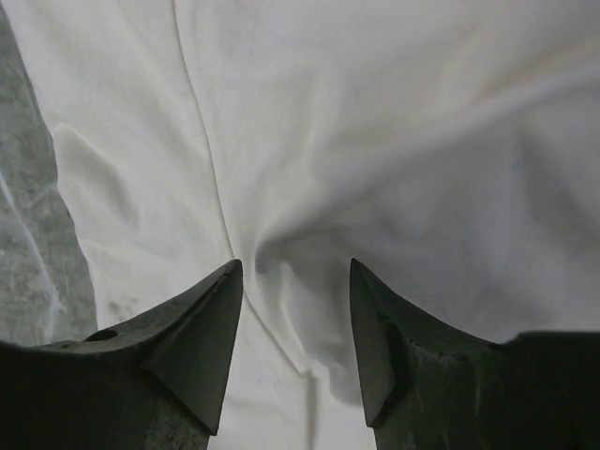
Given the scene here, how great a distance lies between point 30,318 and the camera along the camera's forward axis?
0.250 meters

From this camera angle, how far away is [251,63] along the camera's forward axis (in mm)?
137

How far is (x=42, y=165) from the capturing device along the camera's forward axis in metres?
0.190

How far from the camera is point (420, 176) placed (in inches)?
5.30

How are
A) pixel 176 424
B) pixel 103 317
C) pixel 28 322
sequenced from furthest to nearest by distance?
pixel 28 322 > pixel 103 317 > pixel 176 424

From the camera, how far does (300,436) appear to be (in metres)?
0.210

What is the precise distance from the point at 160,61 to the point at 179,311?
0.354ft

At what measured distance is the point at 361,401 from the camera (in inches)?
7.16

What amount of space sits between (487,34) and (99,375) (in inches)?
5.14

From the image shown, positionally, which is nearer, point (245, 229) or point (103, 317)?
point (245, 229)

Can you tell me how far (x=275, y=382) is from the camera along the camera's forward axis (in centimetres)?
20.0

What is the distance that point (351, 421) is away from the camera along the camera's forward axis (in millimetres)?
189

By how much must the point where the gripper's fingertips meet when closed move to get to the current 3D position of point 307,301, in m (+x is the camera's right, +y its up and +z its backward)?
(0.005, -0.018, -0.022)

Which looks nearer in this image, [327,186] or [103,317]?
[327,186]

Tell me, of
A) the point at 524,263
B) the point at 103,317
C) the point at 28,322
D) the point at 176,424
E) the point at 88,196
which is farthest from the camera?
the point at 28,322

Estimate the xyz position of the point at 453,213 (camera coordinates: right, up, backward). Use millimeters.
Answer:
(54, 4, -136)

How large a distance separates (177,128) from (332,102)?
0.069 metres

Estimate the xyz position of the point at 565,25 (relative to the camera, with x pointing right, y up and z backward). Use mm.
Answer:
(75, 57, -105)

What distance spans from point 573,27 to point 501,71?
2.0 centimetres

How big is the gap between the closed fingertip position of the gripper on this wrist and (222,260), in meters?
0.045

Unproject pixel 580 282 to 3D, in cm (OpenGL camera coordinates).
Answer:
(9.9, -2.1, -13.1)

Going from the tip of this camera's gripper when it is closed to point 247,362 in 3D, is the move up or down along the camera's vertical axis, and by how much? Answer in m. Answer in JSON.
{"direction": "down", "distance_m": 0.058}

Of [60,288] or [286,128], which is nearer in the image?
[286,128]

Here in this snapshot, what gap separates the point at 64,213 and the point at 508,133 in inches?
8.50

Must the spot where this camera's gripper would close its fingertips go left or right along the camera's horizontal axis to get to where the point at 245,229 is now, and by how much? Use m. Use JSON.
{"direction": "left", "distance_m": 0.023}

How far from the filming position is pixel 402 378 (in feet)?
0.210

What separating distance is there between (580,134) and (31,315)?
0.318 m
